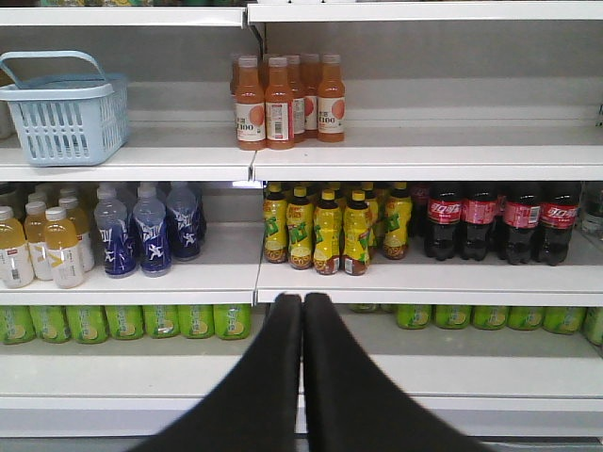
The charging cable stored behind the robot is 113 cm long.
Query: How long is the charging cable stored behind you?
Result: The charging cable stored behind me is 113 cm long.
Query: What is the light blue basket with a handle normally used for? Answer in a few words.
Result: Carrying items, such as shopping
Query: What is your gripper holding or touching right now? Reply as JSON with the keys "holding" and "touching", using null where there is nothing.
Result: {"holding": null, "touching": null}
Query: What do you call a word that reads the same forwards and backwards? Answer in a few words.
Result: A palindrome
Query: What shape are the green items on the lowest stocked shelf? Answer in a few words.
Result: Cylindrical, like cans
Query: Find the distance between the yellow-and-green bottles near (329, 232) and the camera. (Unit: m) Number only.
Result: 1.070
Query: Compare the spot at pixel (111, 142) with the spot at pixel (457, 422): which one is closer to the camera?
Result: spot at pixel (111, 142)
